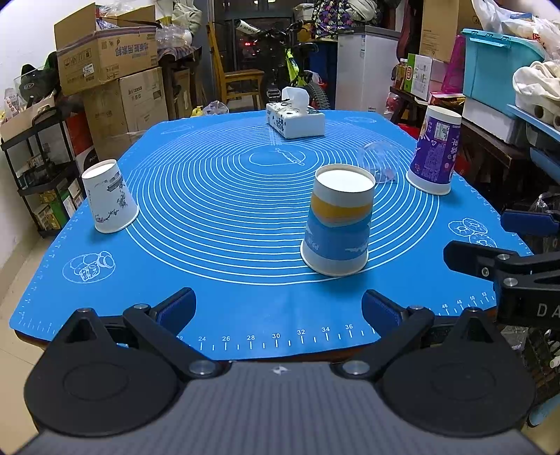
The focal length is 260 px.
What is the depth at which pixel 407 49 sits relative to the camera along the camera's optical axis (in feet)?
3.453

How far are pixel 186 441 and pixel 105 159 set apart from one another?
4.352 feet

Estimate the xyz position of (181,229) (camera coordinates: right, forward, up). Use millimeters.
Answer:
(-120, 296, -1)

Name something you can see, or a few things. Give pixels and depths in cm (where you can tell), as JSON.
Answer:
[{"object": "tall purple cup", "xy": [436, 151], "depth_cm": 32.0}, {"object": "blue mat", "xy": [210, 280], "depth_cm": 23.7}, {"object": "blue-and-yellow paper cup", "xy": [338, 221], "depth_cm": 20.9}, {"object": "black shelf", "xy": [46, 168]}, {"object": "tissue box", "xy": [295, 121], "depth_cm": 49.3}, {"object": "clear plastic cup", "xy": [380, 161]}]

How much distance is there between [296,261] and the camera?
0.256m

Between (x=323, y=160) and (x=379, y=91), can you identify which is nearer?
(x=323, y=160)

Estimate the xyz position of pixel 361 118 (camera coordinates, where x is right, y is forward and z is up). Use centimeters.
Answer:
(21.8, 65.6, 30.4)

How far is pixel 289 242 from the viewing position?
0.908 ft

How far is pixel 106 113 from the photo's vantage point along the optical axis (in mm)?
864

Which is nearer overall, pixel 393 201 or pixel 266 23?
pixel 393 201

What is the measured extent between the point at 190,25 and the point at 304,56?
108.7 cm

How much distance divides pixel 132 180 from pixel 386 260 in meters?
0.415

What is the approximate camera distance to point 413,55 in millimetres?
947

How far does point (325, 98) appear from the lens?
877 mm

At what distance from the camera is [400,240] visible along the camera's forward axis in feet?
0.904

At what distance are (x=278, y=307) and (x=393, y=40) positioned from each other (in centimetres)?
166.9

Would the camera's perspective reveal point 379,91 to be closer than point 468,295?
No

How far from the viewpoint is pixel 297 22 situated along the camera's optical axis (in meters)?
1.283
